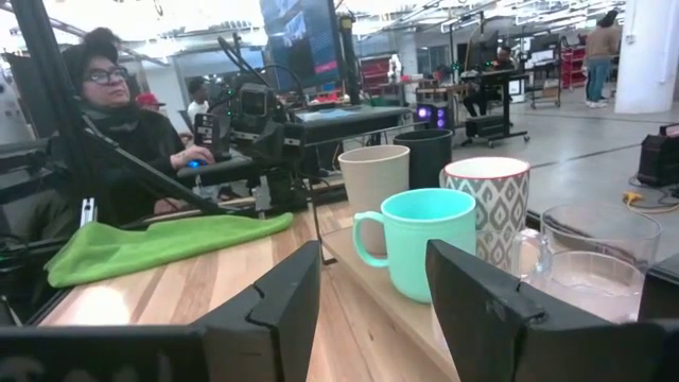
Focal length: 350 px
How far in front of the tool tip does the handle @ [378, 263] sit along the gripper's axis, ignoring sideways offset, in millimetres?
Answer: Approx. 222 mm
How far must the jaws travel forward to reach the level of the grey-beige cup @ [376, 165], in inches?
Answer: Approx. 11.2 in
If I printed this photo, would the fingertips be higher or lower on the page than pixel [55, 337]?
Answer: Higher
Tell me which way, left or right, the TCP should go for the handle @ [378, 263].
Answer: Right
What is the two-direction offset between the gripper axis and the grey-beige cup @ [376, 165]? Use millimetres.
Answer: 30 mm right, 54 mm down
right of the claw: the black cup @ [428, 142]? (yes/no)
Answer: Yes
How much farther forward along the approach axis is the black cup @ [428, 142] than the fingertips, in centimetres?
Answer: Approx. 33.0 cm
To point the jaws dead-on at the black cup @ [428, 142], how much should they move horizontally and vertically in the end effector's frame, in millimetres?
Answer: 99 mm right, 38 mm down
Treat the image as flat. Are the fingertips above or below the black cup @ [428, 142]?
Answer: Below
